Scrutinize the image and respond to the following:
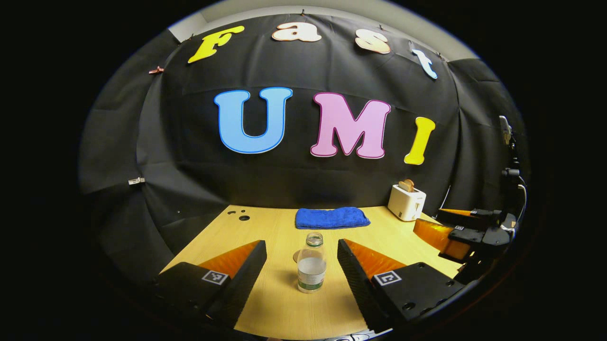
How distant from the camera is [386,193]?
69.4cm

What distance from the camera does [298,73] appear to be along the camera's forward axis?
48.5 cm

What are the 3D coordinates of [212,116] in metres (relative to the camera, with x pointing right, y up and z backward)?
(-0.367, 0.261, -0.494)

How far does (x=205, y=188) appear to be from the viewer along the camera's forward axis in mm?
597

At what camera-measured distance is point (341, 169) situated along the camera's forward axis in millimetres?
620

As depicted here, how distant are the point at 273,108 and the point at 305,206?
19.37 inches

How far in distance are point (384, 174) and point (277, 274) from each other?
64.4cm

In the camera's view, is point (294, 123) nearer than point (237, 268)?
No

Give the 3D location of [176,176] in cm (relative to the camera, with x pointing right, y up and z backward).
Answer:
(-58.2, -2.0, -51.4)

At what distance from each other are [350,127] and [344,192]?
323 millimetres

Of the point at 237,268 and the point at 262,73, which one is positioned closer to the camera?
the point at 237,268

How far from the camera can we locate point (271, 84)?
489 millimetres

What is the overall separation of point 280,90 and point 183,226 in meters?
0.81

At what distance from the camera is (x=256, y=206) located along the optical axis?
2.239ft

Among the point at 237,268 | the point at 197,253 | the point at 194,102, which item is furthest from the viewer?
the point at 194,102

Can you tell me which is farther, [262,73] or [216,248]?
[262,73]

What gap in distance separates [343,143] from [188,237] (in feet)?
2.76

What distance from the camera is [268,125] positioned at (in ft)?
1.73

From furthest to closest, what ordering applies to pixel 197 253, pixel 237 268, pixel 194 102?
pixel 194 102 → pixel 197 253 → pixel 237 268

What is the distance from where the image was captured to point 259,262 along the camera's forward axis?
117 millimetres

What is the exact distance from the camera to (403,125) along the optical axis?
561mm

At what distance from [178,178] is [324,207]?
711mm

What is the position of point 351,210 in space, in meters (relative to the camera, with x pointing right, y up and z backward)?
(0.222, -0.196, -0.661)
